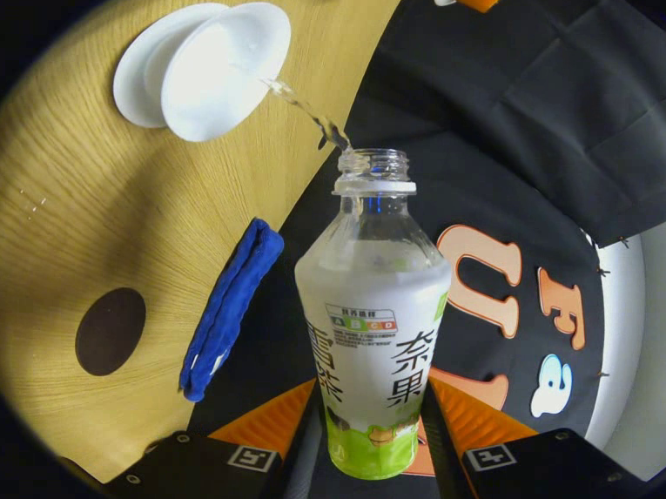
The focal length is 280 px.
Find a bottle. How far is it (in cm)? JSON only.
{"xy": [373, 273], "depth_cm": 8.1}
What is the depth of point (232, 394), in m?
0.436
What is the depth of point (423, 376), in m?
0.102
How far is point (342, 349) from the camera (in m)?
0.088
